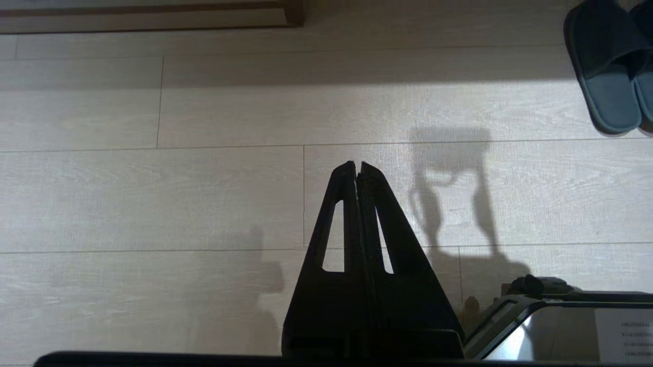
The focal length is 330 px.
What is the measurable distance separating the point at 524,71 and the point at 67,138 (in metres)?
0.917

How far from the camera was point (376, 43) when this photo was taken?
26.29 inches

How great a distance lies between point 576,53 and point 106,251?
981 millimetres

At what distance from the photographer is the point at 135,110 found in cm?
66.0

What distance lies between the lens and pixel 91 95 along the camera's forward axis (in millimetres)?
666

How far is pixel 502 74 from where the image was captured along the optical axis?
0.652 meters

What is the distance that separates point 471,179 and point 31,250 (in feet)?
2.764

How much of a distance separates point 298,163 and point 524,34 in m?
0.521

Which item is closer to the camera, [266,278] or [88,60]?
[266,278]

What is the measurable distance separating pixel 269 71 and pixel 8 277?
629 mm

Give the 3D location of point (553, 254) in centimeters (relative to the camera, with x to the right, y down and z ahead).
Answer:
(41.3, 12.6, 60.2)

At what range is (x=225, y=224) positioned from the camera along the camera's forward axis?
0.622 m

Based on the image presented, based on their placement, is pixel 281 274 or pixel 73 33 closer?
pixel 281 274

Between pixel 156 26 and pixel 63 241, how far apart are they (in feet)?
1.503

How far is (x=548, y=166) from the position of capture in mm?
625

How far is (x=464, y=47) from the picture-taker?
0.661 meters

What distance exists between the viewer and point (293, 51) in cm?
67.0

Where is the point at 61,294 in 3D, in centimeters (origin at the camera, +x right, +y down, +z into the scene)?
(-49.5, 20.2, 60.9)

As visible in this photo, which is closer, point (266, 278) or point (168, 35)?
point (266, 278)

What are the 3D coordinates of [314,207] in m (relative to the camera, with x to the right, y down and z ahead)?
(-0.025, 0.041, 0.623)

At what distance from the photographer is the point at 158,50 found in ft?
2.219
